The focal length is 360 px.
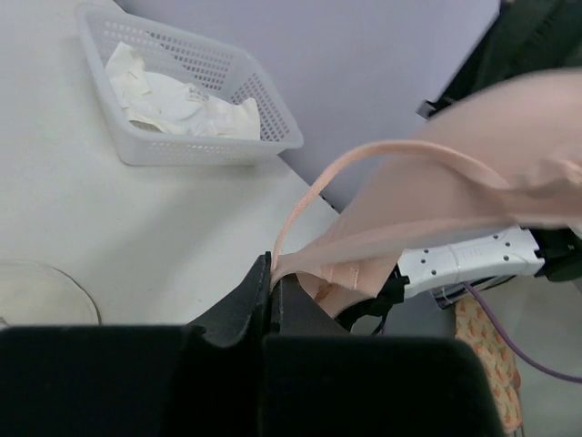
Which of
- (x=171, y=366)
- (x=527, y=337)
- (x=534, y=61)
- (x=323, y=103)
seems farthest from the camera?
(x=527, y=337)

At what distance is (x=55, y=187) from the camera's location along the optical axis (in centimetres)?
45.2

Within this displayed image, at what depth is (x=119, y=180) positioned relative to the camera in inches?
20.24

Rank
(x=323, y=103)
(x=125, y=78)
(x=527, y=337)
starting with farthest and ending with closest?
(x=527, y=337)
(x=323, y=103)
(x=125, y=78)

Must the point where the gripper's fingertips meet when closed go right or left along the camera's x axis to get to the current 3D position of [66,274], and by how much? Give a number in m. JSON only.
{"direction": "left", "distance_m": 0.250}

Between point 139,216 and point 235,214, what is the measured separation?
0.538 feet

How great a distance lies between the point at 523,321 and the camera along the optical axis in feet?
2.960

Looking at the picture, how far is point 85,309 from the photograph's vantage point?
15.63 inches

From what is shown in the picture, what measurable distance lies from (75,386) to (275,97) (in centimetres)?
73.0

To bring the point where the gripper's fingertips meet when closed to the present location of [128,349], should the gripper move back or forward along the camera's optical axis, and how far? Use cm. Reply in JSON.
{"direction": "back", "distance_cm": 11.7}

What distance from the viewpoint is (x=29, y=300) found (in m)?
0.370

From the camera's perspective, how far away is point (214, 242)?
21.87 inches

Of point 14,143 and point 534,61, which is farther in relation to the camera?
point 14,143

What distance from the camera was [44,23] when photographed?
1.949ft

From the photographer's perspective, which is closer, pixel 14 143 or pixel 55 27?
pixel 14 143

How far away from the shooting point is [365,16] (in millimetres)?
633

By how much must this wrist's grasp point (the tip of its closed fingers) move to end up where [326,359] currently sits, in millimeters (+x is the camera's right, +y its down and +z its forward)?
(9, -5, -117)

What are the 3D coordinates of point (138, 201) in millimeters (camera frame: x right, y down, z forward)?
(-219, -28, 515)

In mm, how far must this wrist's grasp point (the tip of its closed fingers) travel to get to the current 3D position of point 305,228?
562

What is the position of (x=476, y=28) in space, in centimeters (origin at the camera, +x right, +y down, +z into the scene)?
(30.8, -31.6, 58.0)

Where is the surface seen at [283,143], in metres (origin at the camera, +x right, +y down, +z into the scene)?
(-0.011, -0.137, 0.633)

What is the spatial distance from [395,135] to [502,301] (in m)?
0.546

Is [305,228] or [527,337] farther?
[527,337]

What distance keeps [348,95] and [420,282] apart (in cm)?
40.6

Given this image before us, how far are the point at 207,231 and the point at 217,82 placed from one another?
36.6 cm

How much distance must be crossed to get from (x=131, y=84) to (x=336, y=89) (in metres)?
0.384

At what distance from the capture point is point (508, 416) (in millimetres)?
732
